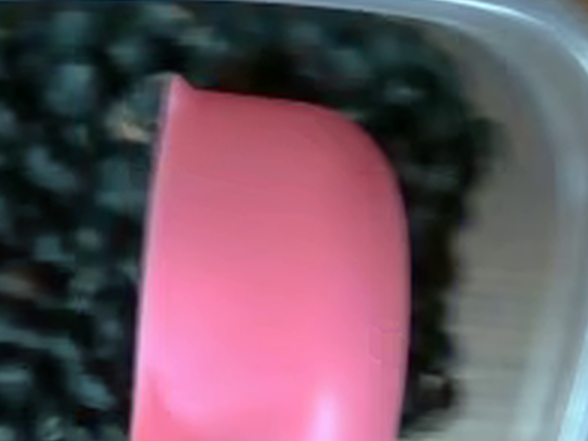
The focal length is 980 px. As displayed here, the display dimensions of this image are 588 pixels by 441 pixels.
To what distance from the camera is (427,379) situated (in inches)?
7.57

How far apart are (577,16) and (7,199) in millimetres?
125

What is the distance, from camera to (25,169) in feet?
0.504

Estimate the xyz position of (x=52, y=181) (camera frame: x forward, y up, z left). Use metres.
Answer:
(0.154, 0.006, 0.039)

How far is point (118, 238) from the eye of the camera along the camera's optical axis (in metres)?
0.159

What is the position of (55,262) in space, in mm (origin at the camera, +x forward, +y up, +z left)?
(160, -7, 40)

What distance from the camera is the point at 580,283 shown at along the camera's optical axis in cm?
15.6

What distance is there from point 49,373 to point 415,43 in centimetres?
8.2

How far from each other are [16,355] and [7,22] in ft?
0.181

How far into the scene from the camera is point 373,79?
0.540ft

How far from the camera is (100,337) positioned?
163 mm

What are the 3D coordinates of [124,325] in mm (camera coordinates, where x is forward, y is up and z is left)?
(163, -18, 29)

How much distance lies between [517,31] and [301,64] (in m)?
0.037

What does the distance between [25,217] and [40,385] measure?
31mm

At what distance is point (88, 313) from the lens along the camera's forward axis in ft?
0.531

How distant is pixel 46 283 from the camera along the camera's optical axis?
0.528 feet

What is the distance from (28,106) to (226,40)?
0.033m

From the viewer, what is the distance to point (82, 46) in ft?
0.487
